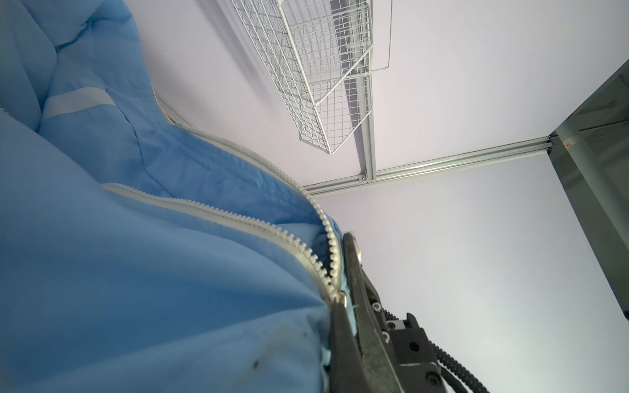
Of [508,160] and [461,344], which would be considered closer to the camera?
[461,344]

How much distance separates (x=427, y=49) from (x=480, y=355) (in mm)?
722

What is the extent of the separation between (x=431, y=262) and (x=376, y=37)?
1.967 feet

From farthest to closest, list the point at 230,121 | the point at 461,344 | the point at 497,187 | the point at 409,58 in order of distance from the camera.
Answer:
the point at 497,187
the point at 461,344
the point at 230,121
the point at 409,58

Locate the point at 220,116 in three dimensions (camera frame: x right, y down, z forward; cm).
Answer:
(-22.3, -16.5, 50.3)

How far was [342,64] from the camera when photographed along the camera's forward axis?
0.403 m

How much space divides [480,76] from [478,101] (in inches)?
3.21

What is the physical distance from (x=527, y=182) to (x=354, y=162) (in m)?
0.534

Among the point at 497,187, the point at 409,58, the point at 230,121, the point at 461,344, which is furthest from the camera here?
the point at 497,187

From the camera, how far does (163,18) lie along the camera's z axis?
328 mm

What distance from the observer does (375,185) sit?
792 mm

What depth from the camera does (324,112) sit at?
1.685 feet

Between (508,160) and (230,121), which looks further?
(508,160)

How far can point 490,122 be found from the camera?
0.596 meters

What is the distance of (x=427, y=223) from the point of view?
28.20 inches

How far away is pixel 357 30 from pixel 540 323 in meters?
0.804

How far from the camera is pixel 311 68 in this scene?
1.340ft

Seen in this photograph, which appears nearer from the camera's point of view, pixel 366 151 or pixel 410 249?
pixel 366 151

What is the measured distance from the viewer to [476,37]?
39.0cm

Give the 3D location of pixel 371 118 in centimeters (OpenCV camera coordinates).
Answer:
(12.0, -16.0, 49.9)

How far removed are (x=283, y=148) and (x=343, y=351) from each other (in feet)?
1.952

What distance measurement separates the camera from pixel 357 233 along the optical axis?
2.500 ft

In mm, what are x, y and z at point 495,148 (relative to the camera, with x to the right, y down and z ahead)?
(564, -136, 705)
